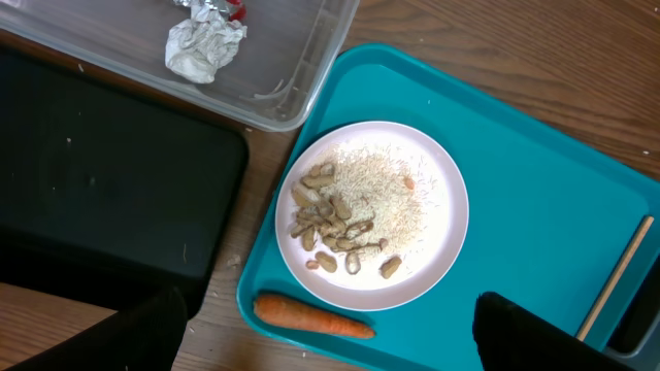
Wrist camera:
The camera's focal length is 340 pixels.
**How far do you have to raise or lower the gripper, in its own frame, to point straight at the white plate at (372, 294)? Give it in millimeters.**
It's 178mm down in the gripper's frame.

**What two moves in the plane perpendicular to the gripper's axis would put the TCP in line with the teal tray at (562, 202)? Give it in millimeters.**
Go 250mm to the right and 101mm down.

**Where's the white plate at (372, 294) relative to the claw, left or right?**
Easy: right.

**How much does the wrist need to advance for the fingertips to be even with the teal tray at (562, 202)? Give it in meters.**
0.244m in the pointing direction.

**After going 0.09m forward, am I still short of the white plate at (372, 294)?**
yes

